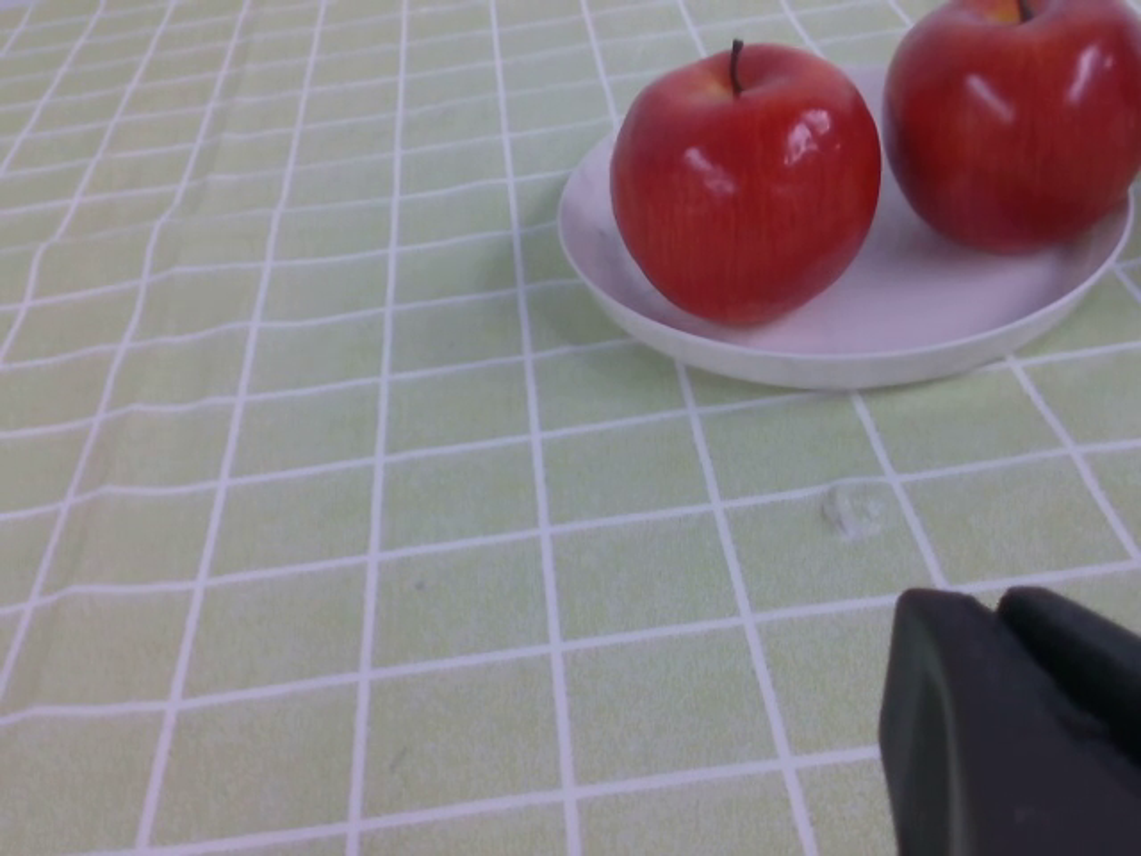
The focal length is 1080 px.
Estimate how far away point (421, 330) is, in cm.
37.6
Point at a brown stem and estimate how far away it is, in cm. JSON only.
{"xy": [738, 43], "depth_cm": 32.3}
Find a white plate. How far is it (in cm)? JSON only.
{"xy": [924, 307], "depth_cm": 34.6}
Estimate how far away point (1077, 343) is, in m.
0.33
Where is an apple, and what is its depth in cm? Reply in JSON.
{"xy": [746, 152], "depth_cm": 29.6}
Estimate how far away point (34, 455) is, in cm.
35.2
